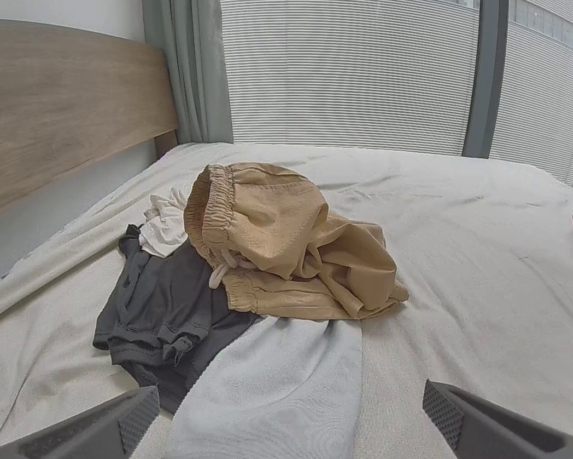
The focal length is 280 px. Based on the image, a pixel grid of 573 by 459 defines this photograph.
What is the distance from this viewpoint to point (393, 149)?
151.4cm

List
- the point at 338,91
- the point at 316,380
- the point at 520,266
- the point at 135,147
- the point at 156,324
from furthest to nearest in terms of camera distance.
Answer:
the point at 338,91, the point at 135,147, the point at 520,266, the point at 156,324, the point at 316,380

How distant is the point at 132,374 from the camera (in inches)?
9.38

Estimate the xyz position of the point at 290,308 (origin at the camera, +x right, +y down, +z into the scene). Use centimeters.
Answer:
(0.4, 8.5, 30.0)

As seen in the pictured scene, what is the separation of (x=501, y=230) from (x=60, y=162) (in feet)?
3.500

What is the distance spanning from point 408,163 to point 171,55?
3.792 feet

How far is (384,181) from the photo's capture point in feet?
2.653

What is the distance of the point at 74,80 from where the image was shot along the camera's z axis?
0.609 metres

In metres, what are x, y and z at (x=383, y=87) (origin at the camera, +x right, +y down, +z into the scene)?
(0.507, -0.753, 1.377)

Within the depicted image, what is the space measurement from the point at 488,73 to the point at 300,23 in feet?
3.327

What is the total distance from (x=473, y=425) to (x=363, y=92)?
1.580 metres

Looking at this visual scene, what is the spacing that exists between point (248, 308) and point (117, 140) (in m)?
0.838

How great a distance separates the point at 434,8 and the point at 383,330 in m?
1.676

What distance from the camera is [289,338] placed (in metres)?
0.271

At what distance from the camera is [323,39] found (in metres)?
1.284

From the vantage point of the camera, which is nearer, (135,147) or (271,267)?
(271,267)

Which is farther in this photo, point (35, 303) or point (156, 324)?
point (35, 303)

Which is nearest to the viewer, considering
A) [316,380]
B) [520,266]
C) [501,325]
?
[316,380]

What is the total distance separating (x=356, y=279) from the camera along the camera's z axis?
0.326 m

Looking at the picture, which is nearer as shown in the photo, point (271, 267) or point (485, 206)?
point (271, 267)

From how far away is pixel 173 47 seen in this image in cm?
113.0

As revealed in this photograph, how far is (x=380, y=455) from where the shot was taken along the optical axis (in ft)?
0.614

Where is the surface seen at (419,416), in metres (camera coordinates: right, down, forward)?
(0.126, 0.174, 0.218)
